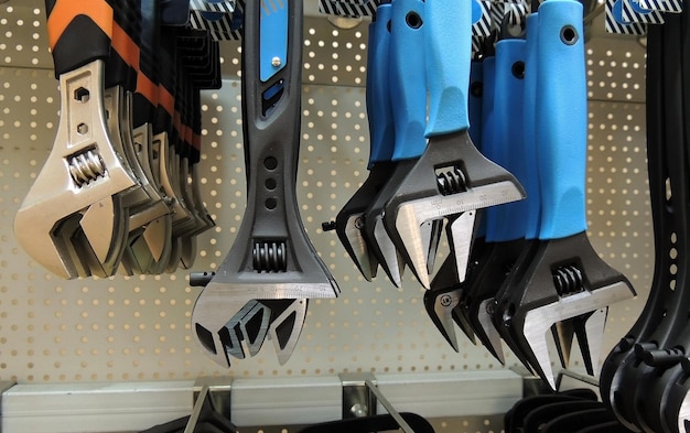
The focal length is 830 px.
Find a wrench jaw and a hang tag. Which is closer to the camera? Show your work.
Wrench jaw: at (72, 173), depth ≈ 42.5 cm
Hang tag: at (217, 24), depth ≈ 52.2 cm
Compare the depths: 42.5 < 52.2
Answer: wrench jaw
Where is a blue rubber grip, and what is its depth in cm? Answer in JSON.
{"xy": [531, 129], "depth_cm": 48.4}
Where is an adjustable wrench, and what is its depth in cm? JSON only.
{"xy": [509, 213], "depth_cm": 50.9}
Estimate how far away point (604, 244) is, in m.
0.684
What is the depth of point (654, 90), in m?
0.512
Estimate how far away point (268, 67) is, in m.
0.441
